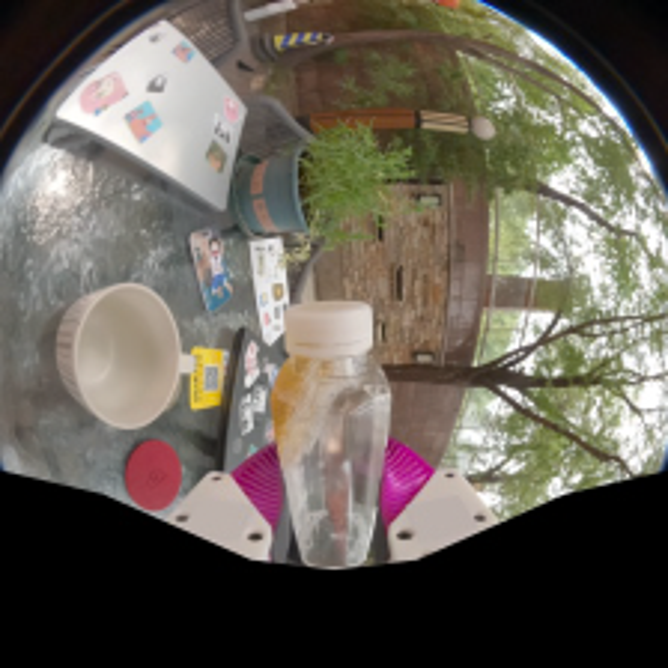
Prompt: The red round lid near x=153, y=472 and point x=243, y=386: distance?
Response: 8.6 in

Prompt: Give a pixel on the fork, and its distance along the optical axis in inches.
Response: Fork not visible

